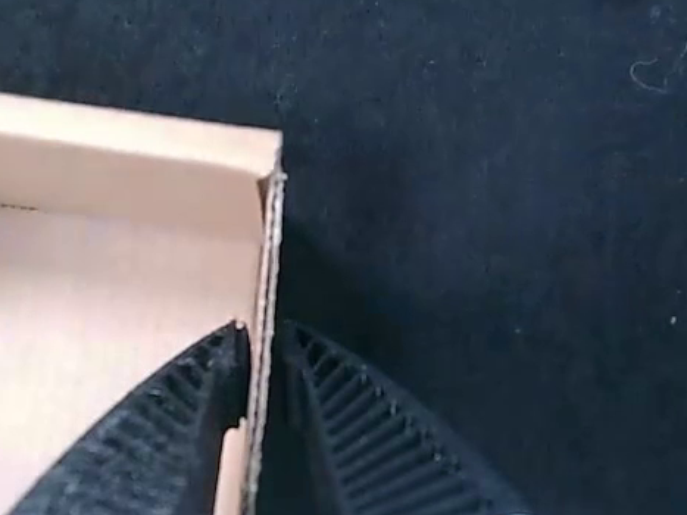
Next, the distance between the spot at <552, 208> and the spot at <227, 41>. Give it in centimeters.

Close to 8.8 centimeters.

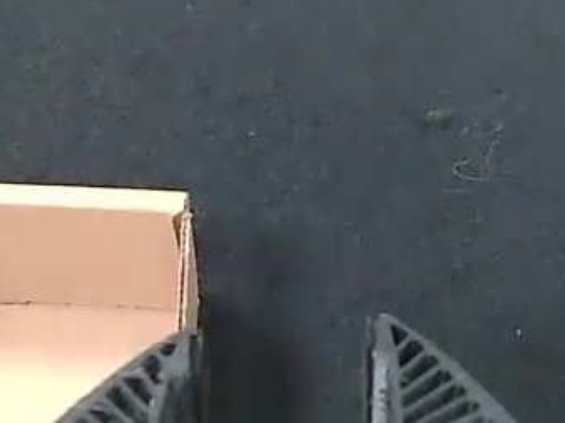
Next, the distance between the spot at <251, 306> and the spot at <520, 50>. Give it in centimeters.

Close to 13.8 centimeters.

